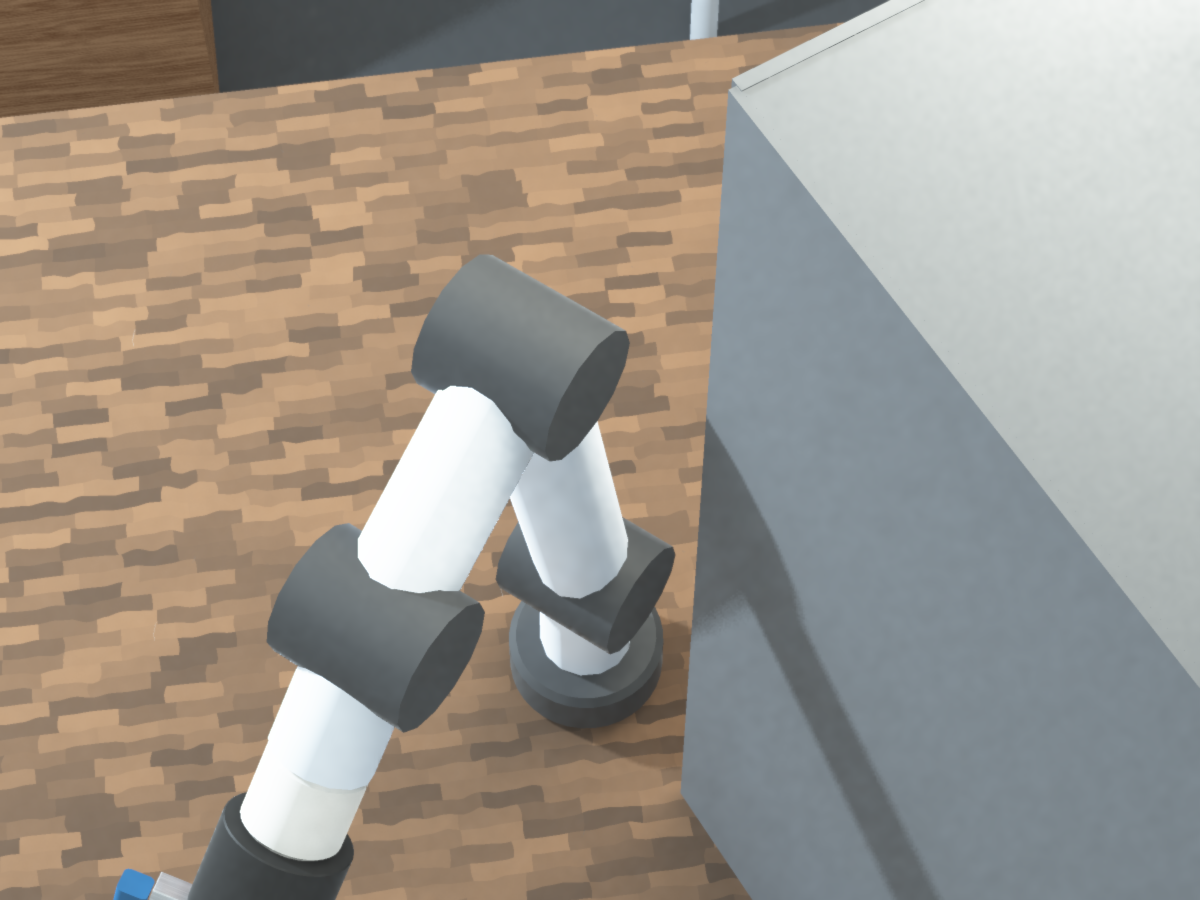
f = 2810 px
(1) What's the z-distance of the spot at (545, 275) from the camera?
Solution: 1.71 m.
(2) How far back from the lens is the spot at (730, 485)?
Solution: 1.21 m.
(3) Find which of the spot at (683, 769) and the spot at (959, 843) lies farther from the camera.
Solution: The spot at (683, 769).
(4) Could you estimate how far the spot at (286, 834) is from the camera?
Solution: 1.25 m.
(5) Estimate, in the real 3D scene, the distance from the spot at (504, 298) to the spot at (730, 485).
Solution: 0.13 m.
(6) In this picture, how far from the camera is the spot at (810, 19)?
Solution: 2.97 m.
